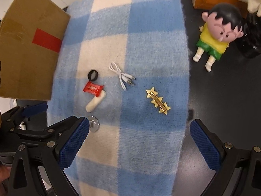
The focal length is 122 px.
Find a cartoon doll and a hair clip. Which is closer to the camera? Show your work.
Cartoon doll: at (216, 35), depth: about 16.2 cm
Hair clip: at (157, 101), depth: about 22.3 cm
Comparison: 16.2 < 22.3
Closer: cartoon doll
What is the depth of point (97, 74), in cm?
26.0
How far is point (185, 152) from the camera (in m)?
0.203
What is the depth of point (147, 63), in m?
0.242
